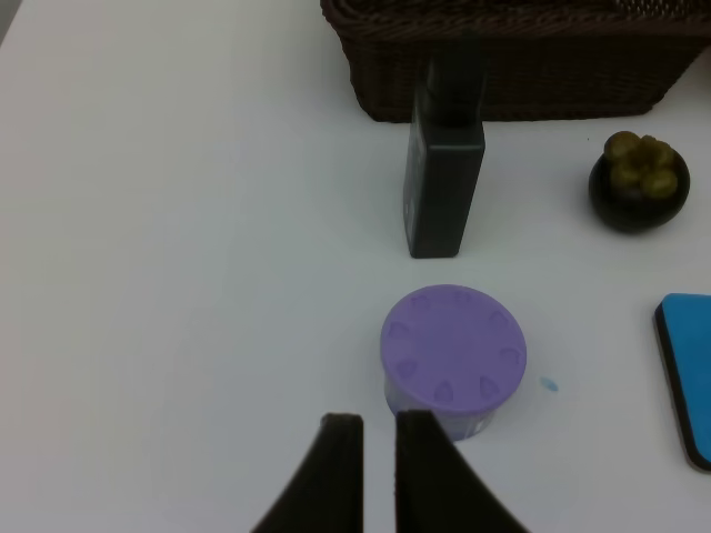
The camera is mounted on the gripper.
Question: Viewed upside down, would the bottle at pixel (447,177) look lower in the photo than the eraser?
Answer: yes

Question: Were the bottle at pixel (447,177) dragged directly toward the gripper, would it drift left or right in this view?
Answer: left

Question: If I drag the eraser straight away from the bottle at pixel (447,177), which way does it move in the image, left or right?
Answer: right

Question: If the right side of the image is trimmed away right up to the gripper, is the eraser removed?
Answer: yes

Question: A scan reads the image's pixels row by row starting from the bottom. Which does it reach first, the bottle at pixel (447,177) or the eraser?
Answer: the eraser

